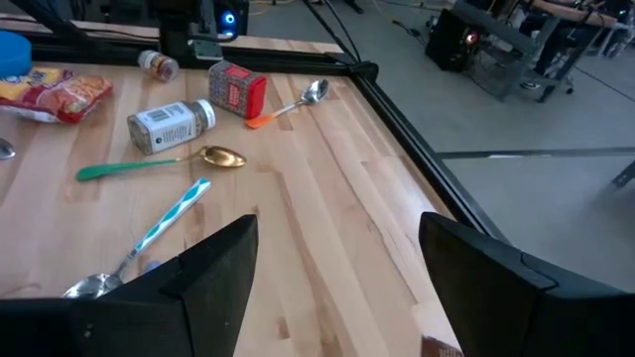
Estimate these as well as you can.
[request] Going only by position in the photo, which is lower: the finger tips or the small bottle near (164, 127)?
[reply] the finger tips
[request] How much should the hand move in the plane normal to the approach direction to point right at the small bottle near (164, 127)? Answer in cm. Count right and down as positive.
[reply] -21.0, 3.2
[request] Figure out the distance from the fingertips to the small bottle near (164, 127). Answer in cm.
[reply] 38.4
